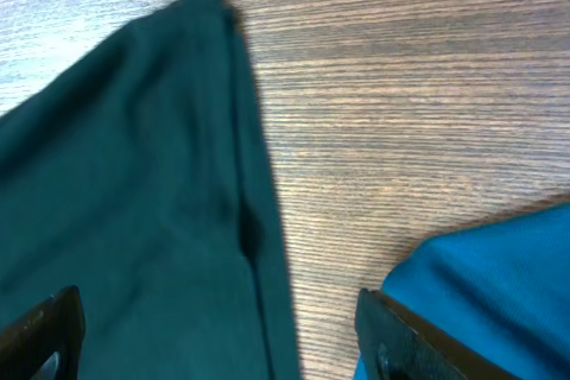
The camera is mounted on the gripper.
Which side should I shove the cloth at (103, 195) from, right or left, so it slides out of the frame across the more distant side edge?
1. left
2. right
1. left
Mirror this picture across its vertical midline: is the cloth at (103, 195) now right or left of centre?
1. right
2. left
1. right
